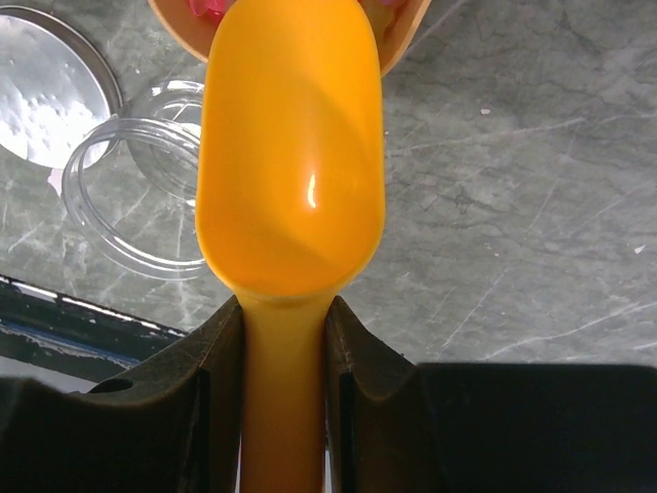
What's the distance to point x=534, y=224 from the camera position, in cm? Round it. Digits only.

26

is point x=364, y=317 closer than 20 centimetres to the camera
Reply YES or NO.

NO

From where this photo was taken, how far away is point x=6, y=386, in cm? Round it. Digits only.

3

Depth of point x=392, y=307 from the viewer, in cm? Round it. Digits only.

32

